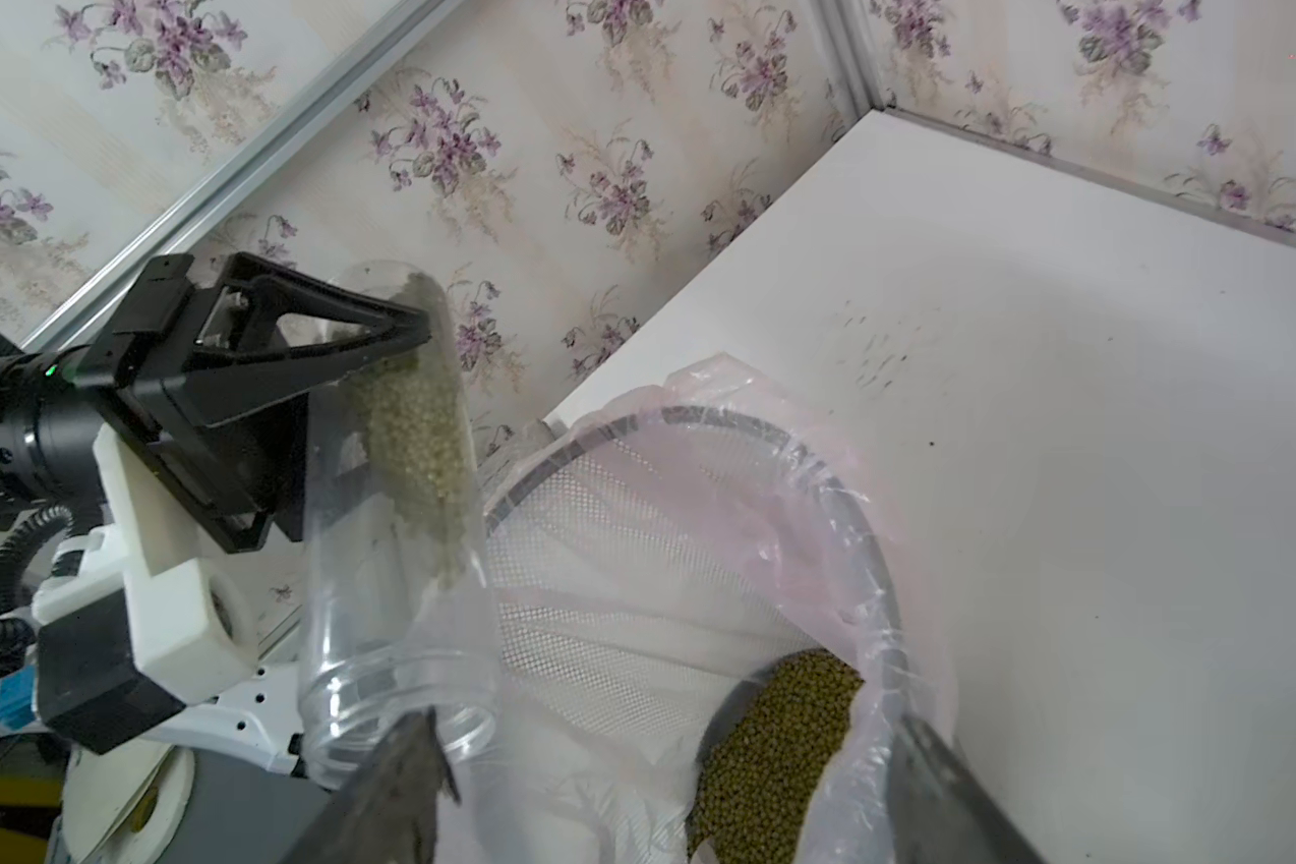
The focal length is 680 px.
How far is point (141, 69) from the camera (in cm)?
55.2
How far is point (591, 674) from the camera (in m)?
0.391
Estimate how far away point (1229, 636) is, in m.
0.391
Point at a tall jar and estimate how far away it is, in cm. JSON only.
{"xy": [401, 650], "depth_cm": 19.7}
